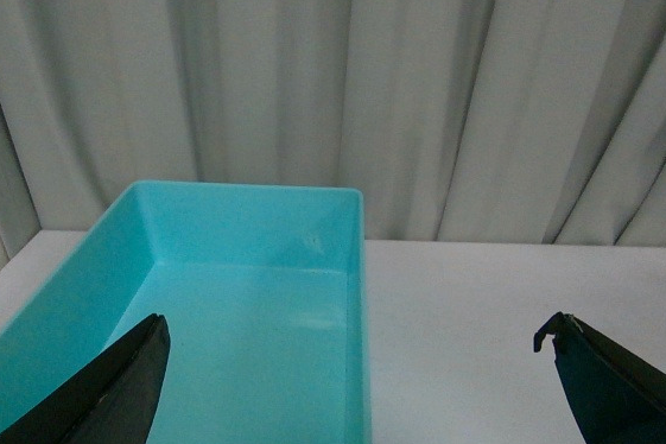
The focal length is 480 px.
The horizontal offset in the image from the tool tip to the turquoise bin at 251,270 is seven centimetres left.
The forward distance from the fingertips along the approach axis to the turquoise bin at 251,270 is thirty-five centimetres.
